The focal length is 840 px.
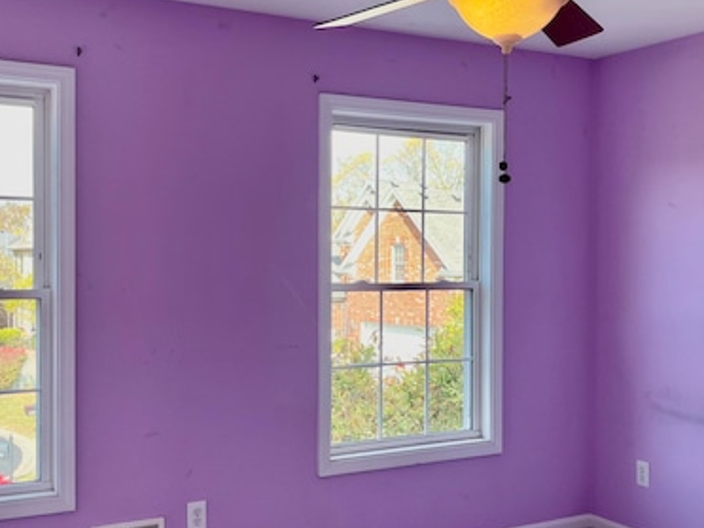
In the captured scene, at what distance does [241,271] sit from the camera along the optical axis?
3443mm

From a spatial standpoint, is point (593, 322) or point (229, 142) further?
point (593, 322)

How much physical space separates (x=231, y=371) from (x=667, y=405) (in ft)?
6.70

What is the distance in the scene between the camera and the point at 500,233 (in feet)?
13.2

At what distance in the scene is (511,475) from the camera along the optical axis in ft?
13.4

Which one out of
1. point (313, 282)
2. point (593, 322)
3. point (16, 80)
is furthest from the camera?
point (593, 322)

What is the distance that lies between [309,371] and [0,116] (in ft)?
5.14

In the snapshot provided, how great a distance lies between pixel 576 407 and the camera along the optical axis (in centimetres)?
428

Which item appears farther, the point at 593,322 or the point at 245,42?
the point at 593,322

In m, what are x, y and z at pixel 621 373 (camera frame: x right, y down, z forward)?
(1.34, 0.55, 4.16)

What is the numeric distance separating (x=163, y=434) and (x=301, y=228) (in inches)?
39.8

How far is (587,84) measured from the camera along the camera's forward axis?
431 centimetres

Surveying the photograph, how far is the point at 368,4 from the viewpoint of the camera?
336 centimetres

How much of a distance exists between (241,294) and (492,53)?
5.53ft

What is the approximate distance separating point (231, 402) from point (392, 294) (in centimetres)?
93

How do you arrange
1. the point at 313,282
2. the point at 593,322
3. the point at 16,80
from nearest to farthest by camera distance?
the point at 16,80
the point at 313,282
the point at 593,322

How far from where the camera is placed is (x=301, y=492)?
3.57m

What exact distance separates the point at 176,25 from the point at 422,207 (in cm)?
138

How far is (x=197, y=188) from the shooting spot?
335 centimetres

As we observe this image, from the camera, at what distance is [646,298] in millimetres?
4031

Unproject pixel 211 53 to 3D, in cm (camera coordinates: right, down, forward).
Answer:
(-56, -84, 338)

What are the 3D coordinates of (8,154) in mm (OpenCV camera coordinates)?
(-1269, -405, 3138)
